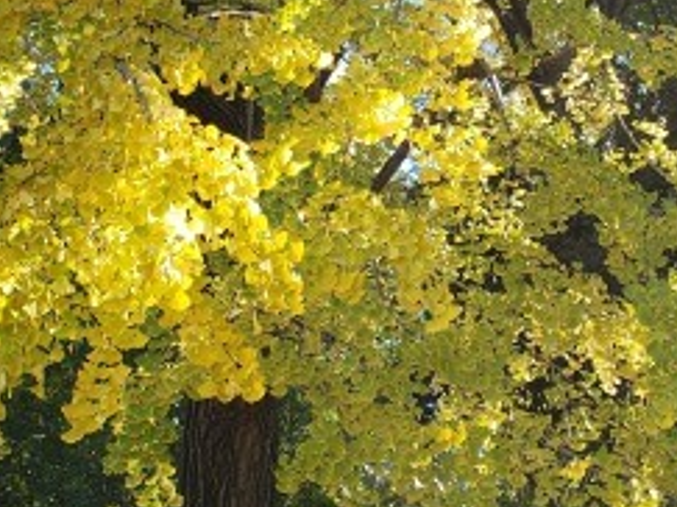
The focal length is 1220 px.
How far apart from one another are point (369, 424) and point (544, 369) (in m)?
1.57

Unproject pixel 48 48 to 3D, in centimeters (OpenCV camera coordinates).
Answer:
(-100, -72, 439)

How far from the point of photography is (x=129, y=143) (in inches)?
119

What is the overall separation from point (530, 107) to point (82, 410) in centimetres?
386

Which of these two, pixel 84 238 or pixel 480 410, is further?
pixel 480 410

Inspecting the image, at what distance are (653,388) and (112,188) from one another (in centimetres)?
324

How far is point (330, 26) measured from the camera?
3.48 meters

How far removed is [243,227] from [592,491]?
143 inches

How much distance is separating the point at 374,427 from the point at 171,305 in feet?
9.20

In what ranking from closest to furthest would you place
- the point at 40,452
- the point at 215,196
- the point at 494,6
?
the point at 215,196, the point at 494,6, the point at 40,452

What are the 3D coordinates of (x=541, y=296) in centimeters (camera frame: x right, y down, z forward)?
(101, 22, 605)

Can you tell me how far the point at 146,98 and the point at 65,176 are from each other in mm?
366

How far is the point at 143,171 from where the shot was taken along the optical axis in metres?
3.03

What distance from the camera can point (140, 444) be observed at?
6451 millimetres

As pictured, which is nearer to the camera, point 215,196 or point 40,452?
point 215,196

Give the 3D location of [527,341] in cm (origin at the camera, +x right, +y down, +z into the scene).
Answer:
(107, 50, 690)

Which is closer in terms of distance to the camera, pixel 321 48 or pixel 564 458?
pixel 321 48

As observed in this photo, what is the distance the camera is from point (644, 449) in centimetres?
600

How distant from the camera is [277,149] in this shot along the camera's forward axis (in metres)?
3.47

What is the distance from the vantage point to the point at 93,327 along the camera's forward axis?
12.3ft

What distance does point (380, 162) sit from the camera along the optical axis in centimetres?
791

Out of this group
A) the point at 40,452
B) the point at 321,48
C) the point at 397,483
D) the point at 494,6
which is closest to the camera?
the point at 321,48

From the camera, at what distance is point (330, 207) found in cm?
438
